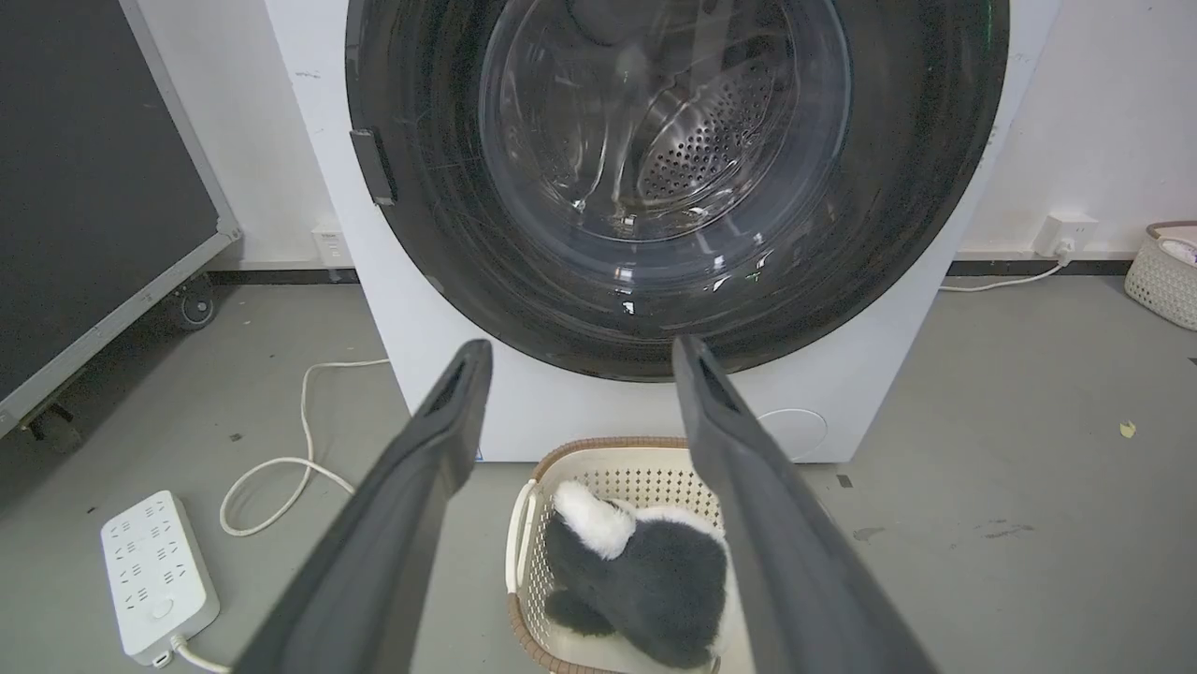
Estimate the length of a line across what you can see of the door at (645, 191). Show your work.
Actual size ≈ 47.6 cm
Endpoints: (369, 191), (962, 191)
Apparent size = 962 − 369 = 593 px
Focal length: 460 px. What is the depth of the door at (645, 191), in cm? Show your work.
Depth = focal length × actual size / apparent size = 460 × 47.6 / 593 = 36.9 cm
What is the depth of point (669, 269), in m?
0.48
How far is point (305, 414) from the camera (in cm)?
79.2
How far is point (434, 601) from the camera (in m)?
0.54
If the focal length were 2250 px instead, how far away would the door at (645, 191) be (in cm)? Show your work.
Depth = focal length × actual size / apparent size = 2250 × 47.6 / 593 = 180.6 cm
